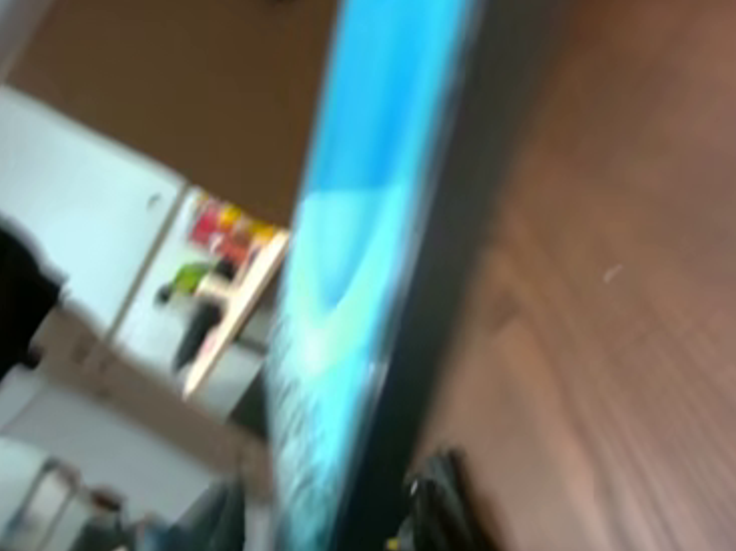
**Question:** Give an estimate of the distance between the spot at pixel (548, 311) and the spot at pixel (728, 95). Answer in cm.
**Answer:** 20.4 cm

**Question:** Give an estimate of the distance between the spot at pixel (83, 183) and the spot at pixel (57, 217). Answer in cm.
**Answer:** 19.0 cm

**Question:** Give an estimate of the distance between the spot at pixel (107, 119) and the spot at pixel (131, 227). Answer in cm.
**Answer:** 201.1 cm

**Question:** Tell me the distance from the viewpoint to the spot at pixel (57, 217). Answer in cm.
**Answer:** 263.6 cm

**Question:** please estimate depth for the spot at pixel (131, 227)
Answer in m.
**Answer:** 2.691 m

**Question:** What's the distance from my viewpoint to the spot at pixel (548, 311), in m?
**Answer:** 0.544 m

